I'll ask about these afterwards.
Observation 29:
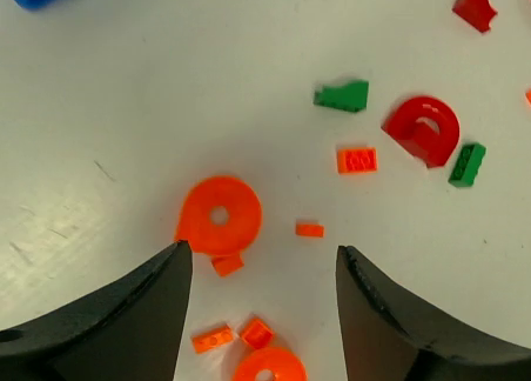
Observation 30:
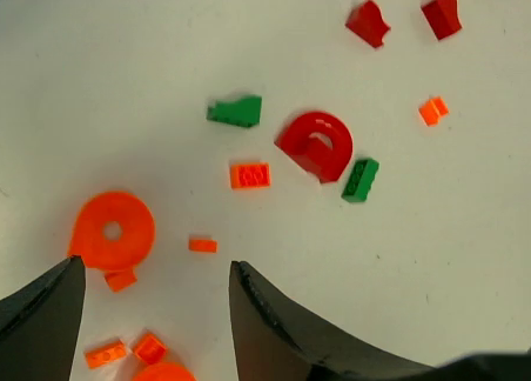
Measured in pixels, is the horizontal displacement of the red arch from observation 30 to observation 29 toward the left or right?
right

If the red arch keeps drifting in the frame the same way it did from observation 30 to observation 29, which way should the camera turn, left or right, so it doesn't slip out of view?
right

